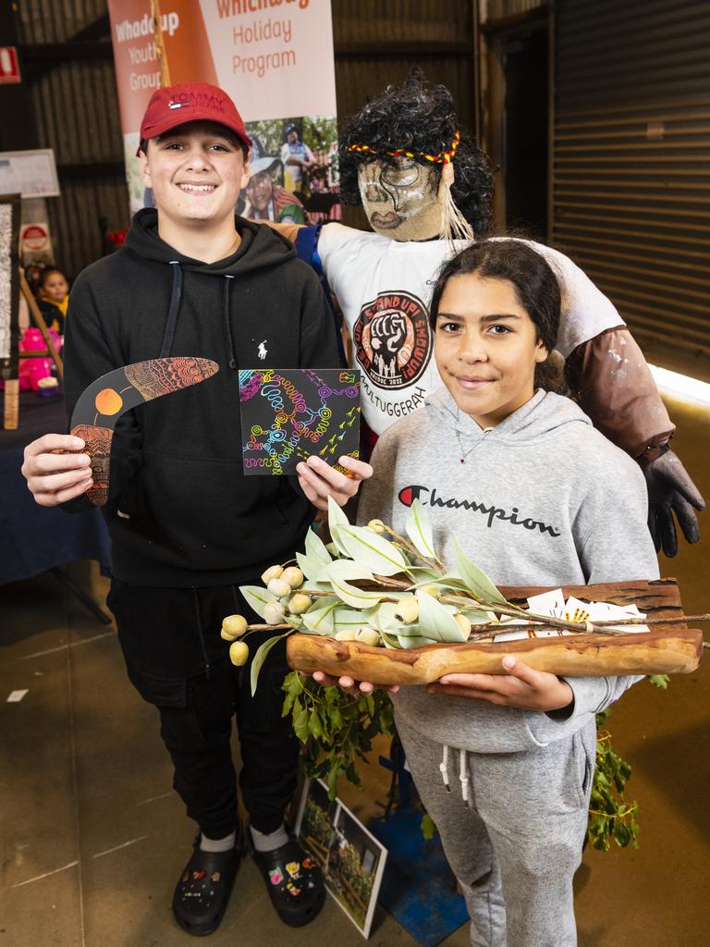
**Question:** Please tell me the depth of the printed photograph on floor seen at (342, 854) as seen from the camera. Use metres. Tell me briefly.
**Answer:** 2.81 metres, roughly.

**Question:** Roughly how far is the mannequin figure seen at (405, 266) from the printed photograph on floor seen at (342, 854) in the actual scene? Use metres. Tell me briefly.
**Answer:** Roughly 1.25 metres in a straight line.

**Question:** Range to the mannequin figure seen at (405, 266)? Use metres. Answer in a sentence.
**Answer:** Its depth is about 2.51 metres.

